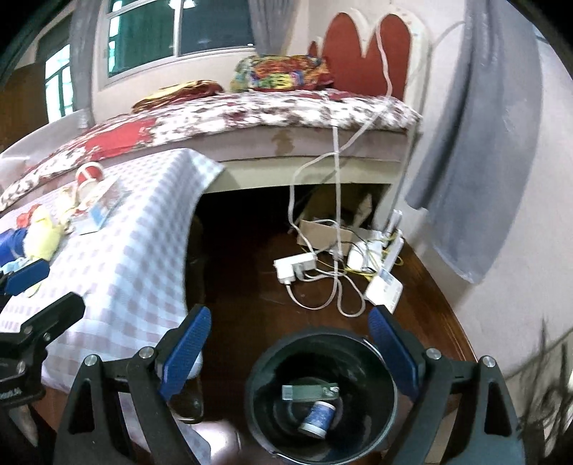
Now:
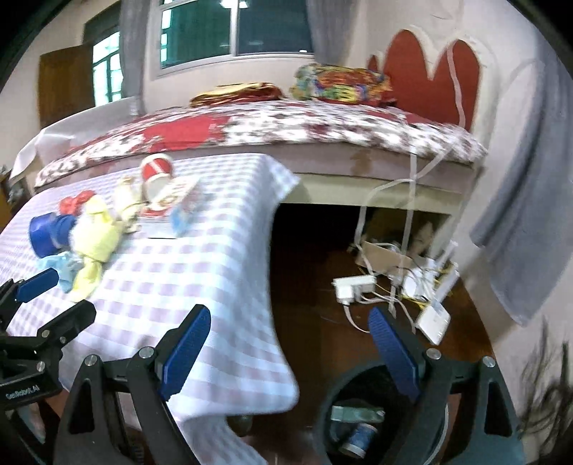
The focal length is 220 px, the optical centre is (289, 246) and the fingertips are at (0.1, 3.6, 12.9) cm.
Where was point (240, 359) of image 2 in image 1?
[139, 324]
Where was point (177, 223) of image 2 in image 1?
[98, 218]
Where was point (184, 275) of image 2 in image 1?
[99, 259]
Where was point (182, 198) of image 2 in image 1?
[101, 196]
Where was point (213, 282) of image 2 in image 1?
[118, 260]
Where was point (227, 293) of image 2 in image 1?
[126, 268]
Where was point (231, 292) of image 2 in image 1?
[130, 267]
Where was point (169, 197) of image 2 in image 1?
[93, 198]
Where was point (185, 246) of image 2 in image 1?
[102, 236]
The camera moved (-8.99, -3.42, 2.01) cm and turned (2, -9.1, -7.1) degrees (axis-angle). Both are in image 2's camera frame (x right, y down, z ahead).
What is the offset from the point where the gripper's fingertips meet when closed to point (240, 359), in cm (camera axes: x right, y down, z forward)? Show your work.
Same point in image 1: (139, 324)
Lens distortion: too large to triangulate
Depth ≈ 18.3 cm
Right of the camera ≈ -4.6 cm
Down from the camera ≈ 10.6 cm
From the fingertips = (right, down, depth) - fingertips = (-4.6, 10.6, 18.3) - (0.1, 3.6, 12.9) = (-4.7, 7.0, 5.4) cm
Between the fingers? no
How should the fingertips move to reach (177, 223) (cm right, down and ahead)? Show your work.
Same point in image 1: (98, 218)
Lens distortion: too large to triangulate
Depth ≈ 24.7 cm
Right of the camera ≈ -13.8 cm
Down from the camera ≈ -2.9 cm
From the fingertips = (right, down, depth) - fingertips = (-13.8, -2.9, 24.7) - (0.1, 3.6, 12.9) = (-13.9, -6.5, 11.8) cm
Between the fingers? no
